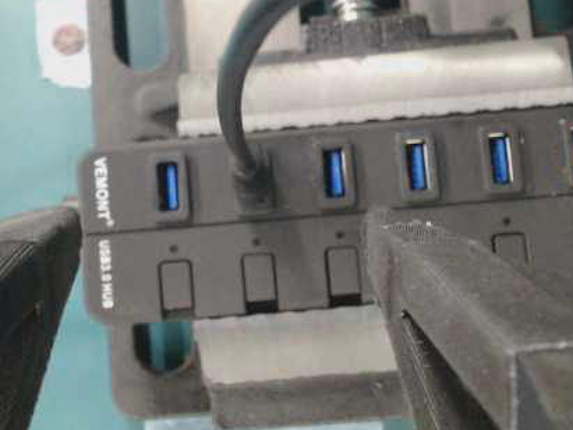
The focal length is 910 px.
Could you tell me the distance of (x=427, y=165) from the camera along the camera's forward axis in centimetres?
22.8

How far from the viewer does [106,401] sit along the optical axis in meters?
0.276

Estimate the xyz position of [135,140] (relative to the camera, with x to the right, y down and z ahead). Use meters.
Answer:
(-0.046, -0.023, 0.273)

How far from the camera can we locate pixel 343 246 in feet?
0.741

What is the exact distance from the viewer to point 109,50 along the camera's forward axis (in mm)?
276

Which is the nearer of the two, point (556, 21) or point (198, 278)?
point (198, 278)

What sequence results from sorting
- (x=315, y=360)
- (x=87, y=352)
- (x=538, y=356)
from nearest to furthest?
(x=538, y=356)
(x=315, y=360)
(x=87, y=352)

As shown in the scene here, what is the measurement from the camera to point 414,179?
229 mm

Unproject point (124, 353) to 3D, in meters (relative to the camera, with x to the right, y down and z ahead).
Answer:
(-0.048, 0.041, 0.268)

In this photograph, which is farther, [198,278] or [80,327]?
[80,327]

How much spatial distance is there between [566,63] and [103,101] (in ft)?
0.437

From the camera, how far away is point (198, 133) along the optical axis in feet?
0.756

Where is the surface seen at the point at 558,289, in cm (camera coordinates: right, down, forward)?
(3.3, 0.9, 11.1)

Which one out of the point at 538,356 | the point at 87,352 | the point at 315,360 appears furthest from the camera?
the point at 87,352

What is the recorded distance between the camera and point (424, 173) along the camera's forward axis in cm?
22.9

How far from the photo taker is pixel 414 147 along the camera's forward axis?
9.02 inches

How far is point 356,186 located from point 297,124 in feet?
0.071

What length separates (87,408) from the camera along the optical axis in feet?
0.905

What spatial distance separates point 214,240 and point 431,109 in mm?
64

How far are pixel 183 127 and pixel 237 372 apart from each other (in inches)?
2.47

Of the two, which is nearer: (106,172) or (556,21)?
(106,172)

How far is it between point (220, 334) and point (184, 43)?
0.319 ft

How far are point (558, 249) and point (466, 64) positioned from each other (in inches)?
2.03
